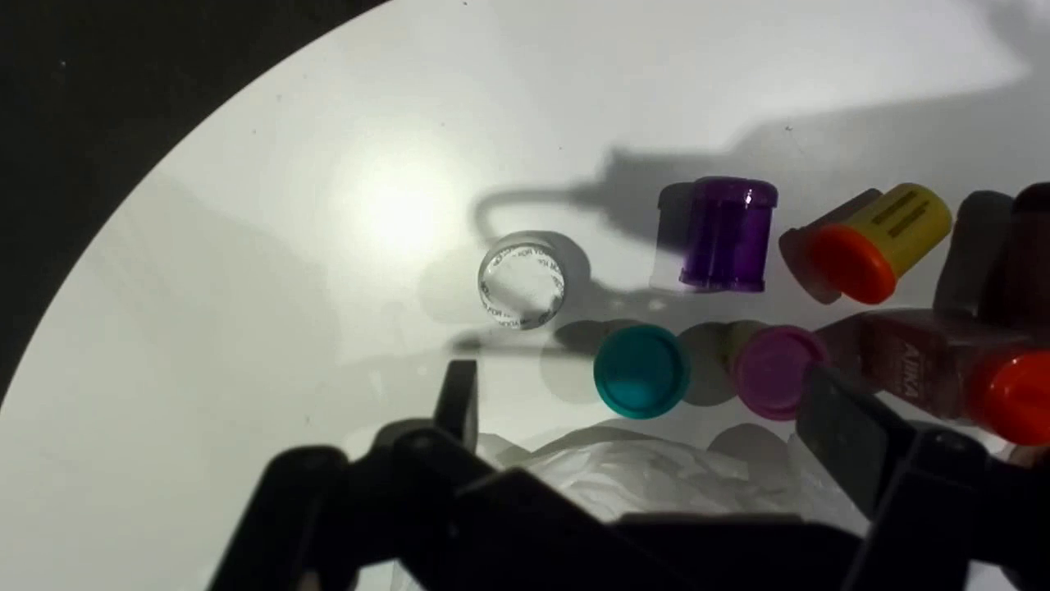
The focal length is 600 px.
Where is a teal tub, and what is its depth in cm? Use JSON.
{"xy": [641, 370], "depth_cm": 32.0}
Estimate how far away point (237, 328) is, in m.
0.37
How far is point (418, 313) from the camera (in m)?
0.37
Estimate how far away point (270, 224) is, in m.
0.36
